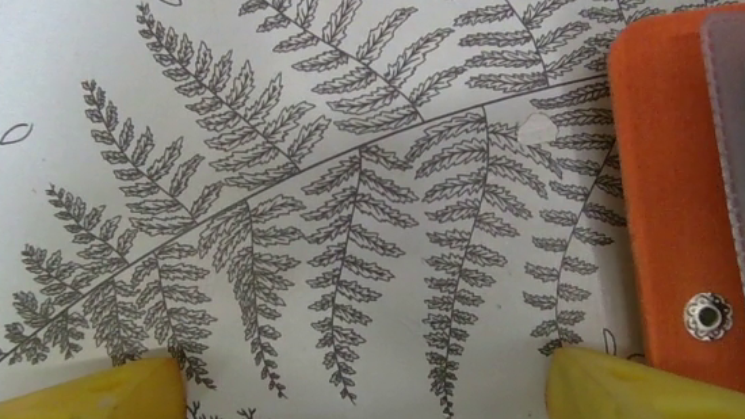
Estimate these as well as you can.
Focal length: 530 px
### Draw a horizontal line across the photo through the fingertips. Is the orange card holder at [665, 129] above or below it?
above

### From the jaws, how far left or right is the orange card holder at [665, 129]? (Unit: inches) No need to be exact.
right by 2

